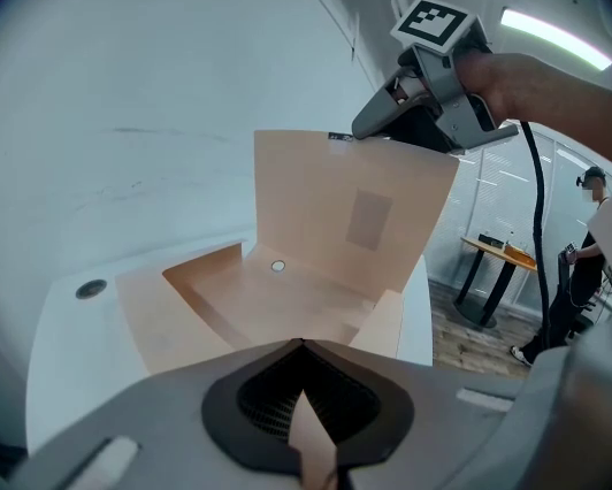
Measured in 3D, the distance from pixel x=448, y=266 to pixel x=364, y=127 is 109.5 inches.
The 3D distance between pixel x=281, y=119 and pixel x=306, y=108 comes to 8.8 inches.
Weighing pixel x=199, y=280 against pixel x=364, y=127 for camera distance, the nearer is pixel x=364, y=127.
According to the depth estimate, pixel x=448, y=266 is 82.4 inches from the camera.
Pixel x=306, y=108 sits 30.2 inches from the camera.
